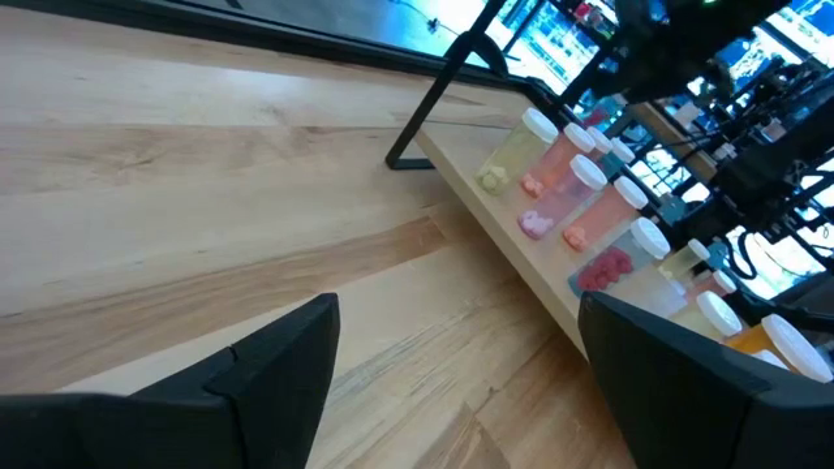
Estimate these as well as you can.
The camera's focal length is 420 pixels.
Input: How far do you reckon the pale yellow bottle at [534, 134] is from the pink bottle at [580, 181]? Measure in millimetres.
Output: 42 millimetres
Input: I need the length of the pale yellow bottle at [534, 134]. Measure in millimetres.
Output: 64 millimetres
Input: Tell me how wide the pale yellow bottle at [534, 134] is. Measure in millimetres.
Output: 24 millimetres
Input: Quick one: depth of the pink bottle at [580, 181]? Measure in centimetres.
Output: 27.0 centimetres
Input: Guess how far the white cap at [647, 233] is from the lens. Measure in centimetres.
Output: 25.2 centimetres
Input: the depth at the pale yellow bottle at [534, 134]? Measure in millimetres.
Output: 277 millimetres
